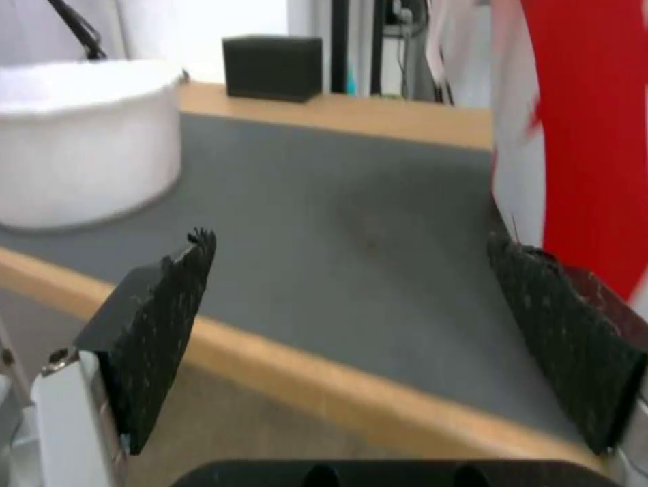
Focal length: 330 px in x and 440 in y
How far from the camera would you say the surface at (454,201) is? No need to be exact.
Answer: Roughly 15in.
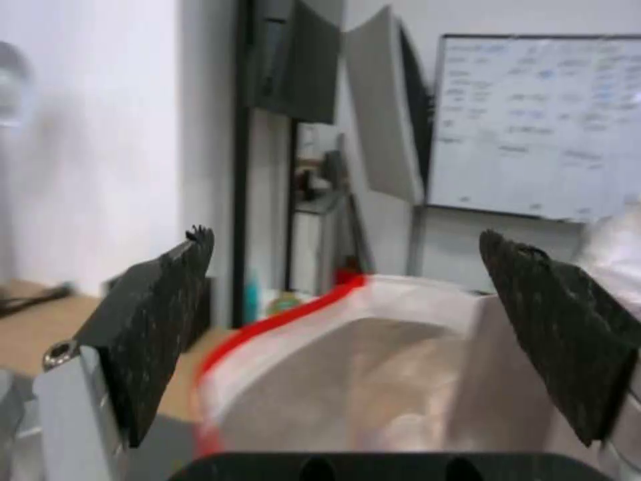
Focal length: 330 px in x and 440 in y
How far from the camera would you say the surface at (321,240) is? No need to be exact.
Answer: Roughly 80in.
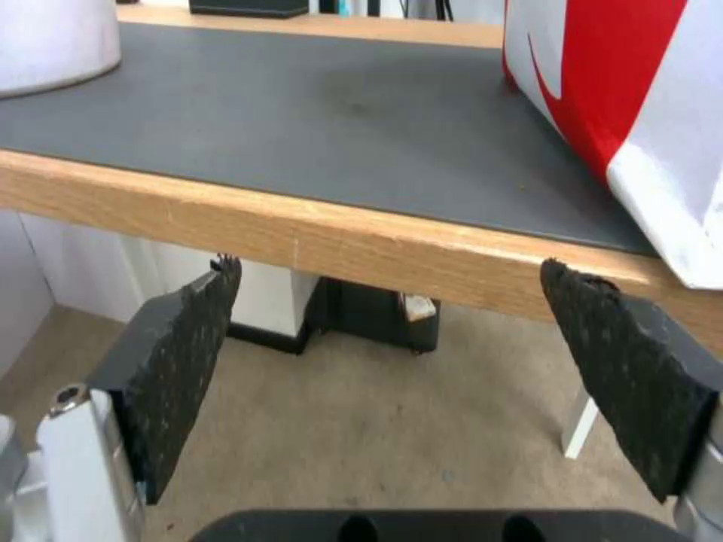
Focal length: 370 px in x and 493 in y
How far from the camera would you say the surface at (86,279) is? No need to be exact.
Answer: Roughly 50in.
